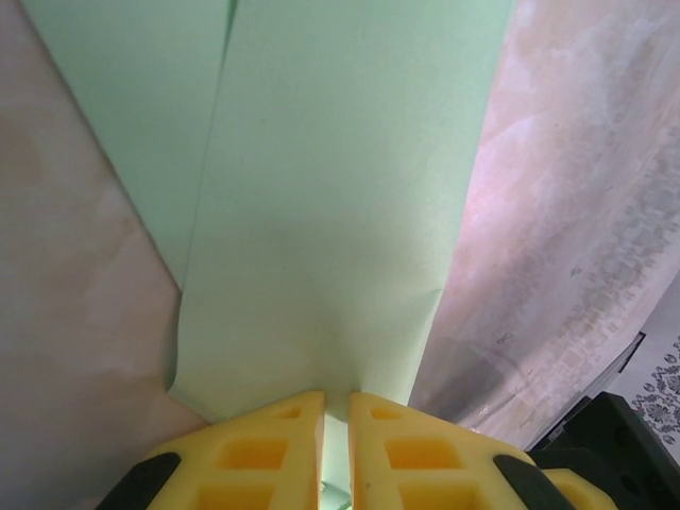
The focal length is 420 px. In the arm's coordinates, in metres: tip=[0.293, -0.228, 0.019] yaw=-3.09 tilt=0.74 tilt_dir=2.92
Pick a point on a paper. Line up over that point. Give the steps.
Paper: pixel (341, 213)
Going straight down, the gripper lands at: (336, 411)
Error right in the image: about 0.003 m
Error up in the image: about 0.048 m
Image right, in the arm's axes = (cos(yaw), sin(yaw)) = (cos(-3.09), sin(-3.09)) = (-0.999, -0.052)
Image up, in the arm's axes = (-sin(yaw), cos(yaw)) = (0.052, -0.999)
Move = error right * image right + error up * image up = 0.003 * (-0.999, -0.052) + 0.048 * (0.052, -0.999) = (-0.001, -0.048) m
Goal = tip + move = (0.293, -0.228) + (-0.001, -0.048) = (0.292, -0.276) m
Distance to move = sqrt((-0.001)^2 + (-0.048)^2) = 0.048 m
Lined up before the move (within 0.02 m)? 0.048 >= 0.02, so no
